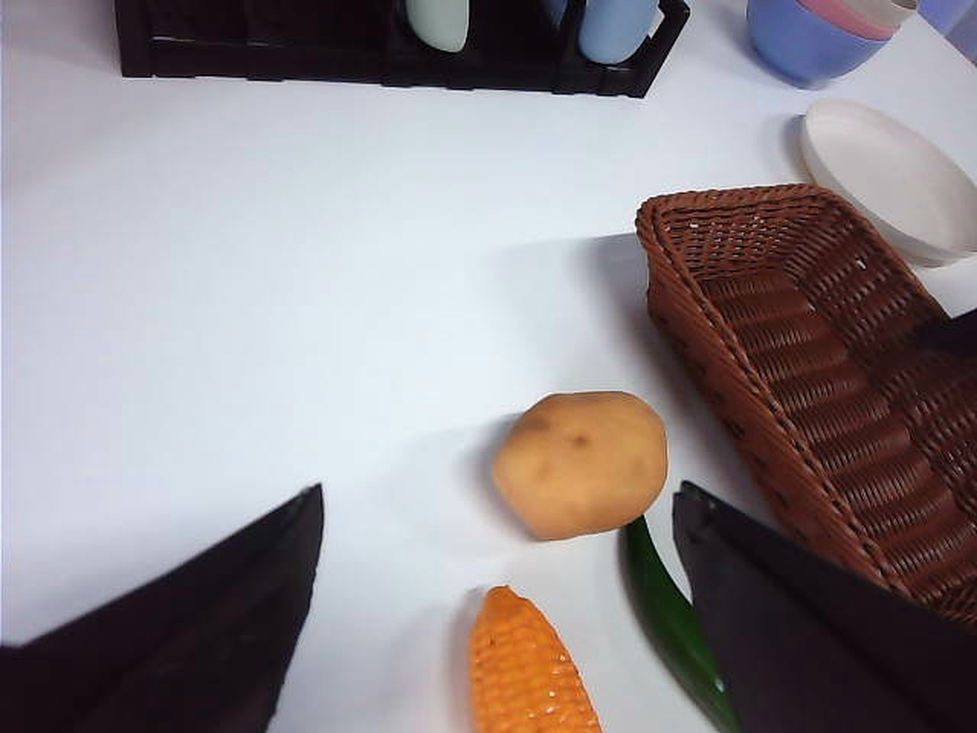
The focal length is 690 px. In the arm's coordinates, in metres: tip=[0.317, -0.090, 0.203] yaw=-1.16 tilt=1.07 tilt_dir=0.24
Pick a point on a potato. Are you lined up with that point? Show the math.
Potato: at (580, 463)
Where the gripper would land if lowered vertically: (359, 724)
Error right in the picture ≈ 0.071 m
Error up in the picture ≈ 0.091 m
Picture right, in the arm's axes = (cos(yaw), sin(yaw)) = (cos(-1.16), sin(-1.16)) = (0.399, -0.917)
Picture up, in the arm's axes = (-sin(yaw), cos(yaw)) = (0.917, 0.399)
Move = error right × picture right + error up × picture up = 0.071 × (0.399, -0.917) + 0.091 × (0.917, 0.399) = (0.112, -0.029) m
Target = tip + move = (0.317, -0.090) + (0.112, -0.029) = (0.429, -0.119) m
Distance to move = √(0.112² + (-0.029)²) = 0.116 m
Lined up (within 0.02 m)? 0.116 ≥ 0.02, so no
